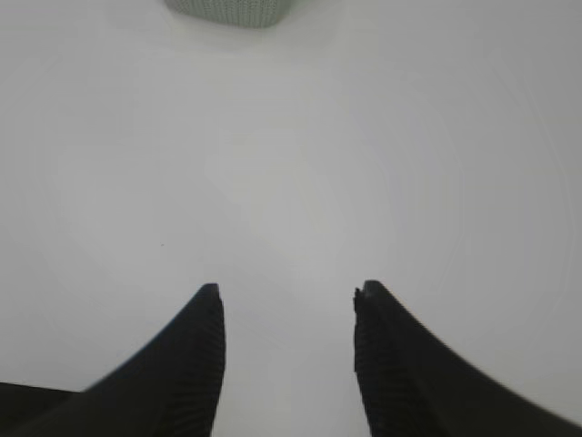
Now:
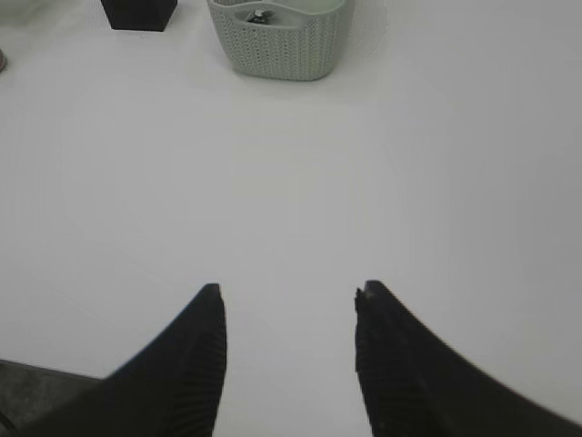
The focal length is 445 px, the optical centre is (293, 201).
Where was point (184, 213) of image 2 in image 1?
[127, 208]
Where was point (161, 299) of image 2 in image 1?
[114, 308]
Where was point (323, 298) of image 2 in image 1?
[273, 302]
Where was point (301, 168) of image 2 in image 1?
[251, 152]
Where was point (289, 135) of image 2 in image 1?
[237, 106]
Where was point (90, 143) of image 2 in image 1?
[0, 110]
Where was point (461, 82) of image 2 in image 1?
[426, 39]
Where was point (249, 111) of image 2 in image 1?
[190, 69]
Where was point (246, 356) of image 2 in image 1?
hidden
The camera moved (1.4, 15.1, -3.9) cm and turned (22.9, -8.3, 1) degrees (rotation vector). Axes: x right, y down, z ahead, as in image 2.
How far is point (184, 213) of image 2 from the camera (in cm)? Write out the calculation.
Match in image 1: (127, 208)
Lens distortion: small
Corrected for the turn = (127, 208) rotated by (-22.9, 8.3, -1) degrees = (188, 396)
Parallax in y = 396 - 213 = 183 px
Pixels from centre = 396 - 201 = 195 px
Depth = (focal length * move down - pixels from centre * move ahead) / parallax = (445 * 15.1 - 195 * (-3.9)) / 183 = (6719.5 - (-760.5)) / 183 = 7480 / 183 = 40.9 cm
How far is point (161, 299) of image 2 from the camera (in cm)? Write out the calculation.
Match in image 1: (114, 308)
Lens distortion: small
Corrected for the turn = (114, 308) rotated by (-22.9, 8.3, -1) degrees = (162, 520)
Parallax in y = 520 - 299 = 221 px
Pixels from centre = 520 - 201 = 319 px
Depth = (focal length * move down - pixels from centre * move ahead) / parallax = (445 * 15.1 - 319 * (-3.9)) / 221 = (6719.5 - (-1244.1)) / 221 = 7963.6 / 221 = 36.0 cm
